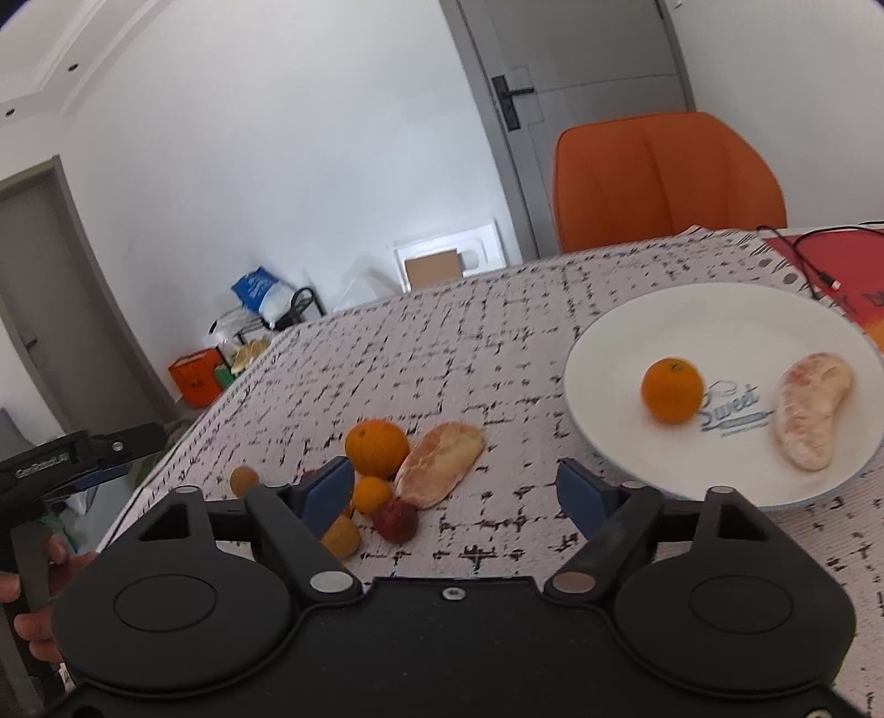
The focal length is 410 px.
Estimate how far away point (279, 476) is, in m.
0.296
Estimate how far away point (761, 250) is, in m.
0.343
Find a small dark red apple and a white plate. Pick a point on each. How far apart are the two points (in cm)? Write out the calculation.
Small dark red apple: pixel (394, 519), depth ≈ 20.9 cm
White plate: pixel (741, 335), depth ≈ 24.0 cm
Gap in the image plane ≈ 25.6 cm
Depth gap = 24.0 - 20.9 = 3.1 cm
Straight-line distance = √(gap in the image plane² + depth gap²) = √(25.6² + 3.1²) = 25.8 cm
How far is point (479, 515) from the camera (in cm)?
21.5
